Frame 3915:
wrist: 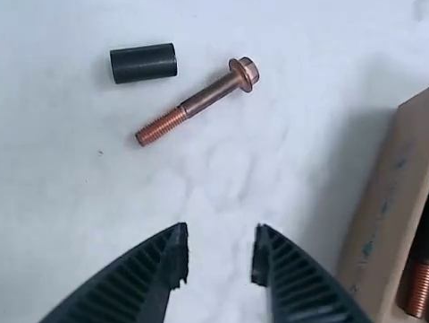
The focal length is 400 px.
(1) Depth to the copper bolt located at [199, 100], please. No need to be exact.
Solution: ~8 inches
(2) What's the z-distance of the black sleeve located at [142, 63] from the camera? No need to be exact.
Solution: ~8 inches
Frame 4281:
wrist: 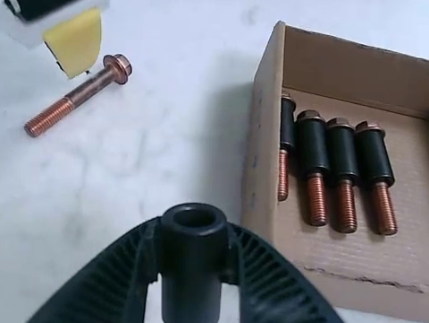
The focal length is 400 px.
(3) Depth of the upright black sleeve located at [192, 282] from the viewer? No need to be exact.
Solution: ~5 inches
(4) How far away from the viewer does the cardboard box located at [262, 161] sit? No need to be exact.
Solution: ~8 inches
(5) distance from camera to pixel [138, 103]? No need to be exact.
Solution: ~10 inches
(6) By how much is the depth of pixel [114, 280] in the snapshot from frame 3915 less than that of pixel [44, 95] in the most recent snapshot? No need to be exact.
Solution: 6 inches
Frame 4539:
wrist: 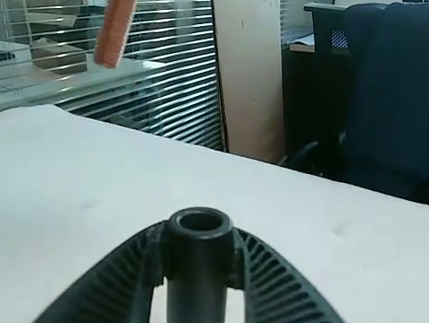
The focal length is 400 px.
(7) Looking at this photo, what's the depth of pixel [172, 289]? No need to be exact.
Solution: ~5 inches
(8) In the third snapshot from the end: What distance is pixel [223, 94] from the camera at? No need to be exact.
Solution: ~9 inches
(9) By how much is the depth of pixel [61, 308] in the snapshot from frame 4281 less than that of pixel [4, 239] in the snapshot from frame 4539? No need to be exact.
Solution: 11 inches
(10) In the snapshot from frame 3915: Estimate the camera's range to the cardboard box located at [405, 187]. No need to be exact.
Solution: ~7 inches
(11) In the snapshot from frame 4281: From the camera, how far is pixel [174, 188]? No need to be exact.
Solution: ~9 inches
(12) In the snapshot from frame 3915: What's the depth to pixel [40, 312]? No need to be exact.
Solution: ~8 inches
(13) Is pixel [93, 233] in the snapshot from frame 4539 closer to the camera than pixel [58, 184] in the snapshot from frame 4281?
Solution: Nope
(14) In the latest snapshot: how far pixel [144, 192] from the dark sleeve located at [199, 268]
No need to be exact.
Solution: ~13 inches
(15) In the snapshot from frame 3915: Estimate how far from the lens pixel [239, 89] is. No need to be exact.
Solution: ~9 inches
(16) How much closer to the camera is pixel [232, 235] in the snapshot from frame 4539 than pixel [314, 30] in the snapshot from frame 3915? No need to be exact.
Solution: 5 inches
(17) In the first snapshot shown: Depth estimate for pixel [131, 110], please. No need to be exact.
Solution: ~9 inches
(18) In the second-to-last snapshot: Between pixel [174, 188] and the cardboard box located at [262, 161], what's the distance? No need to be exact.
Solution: ~2 inches
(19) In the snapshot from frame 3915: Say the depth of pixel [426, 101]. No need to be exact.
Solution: ~8 inches
